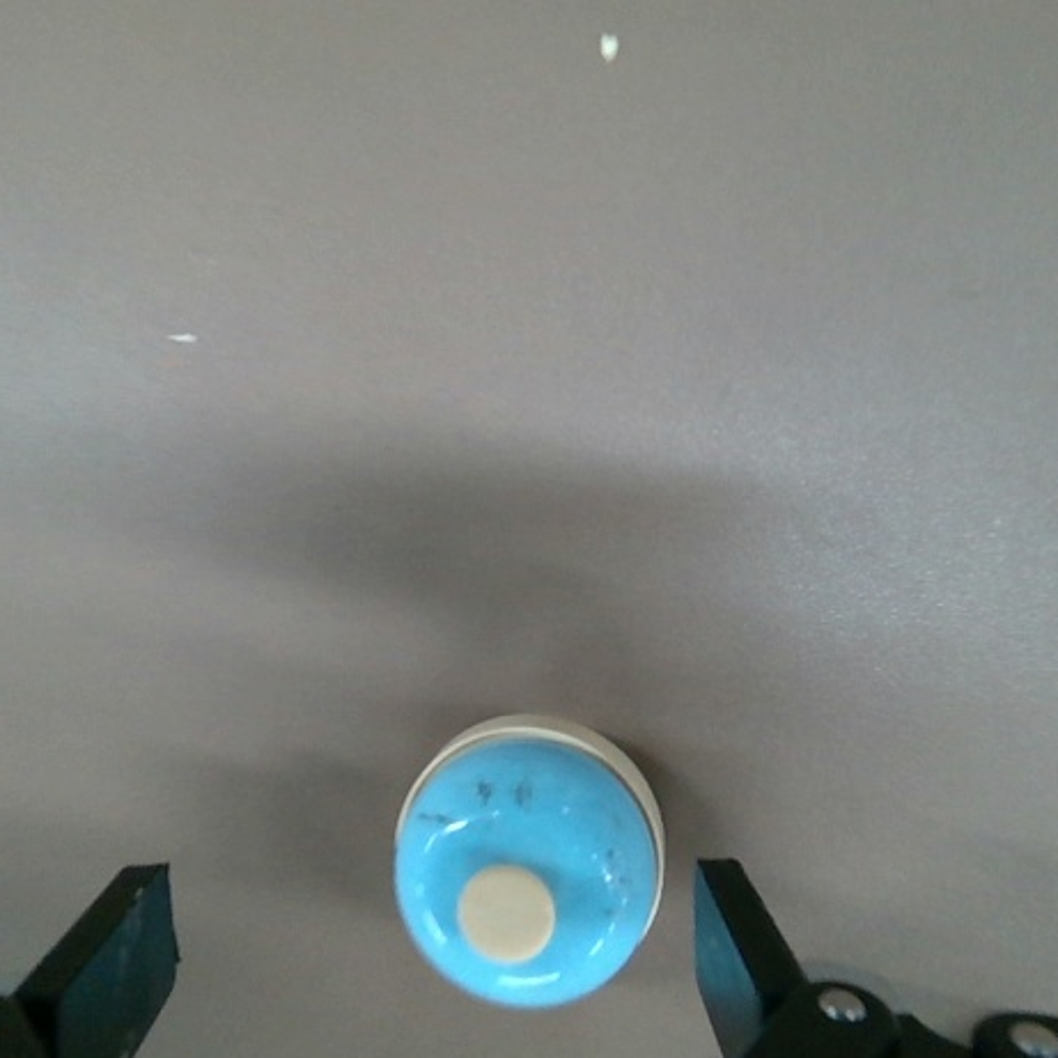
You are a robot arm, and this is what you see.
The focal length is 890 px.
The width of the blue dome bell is 2.3 in.
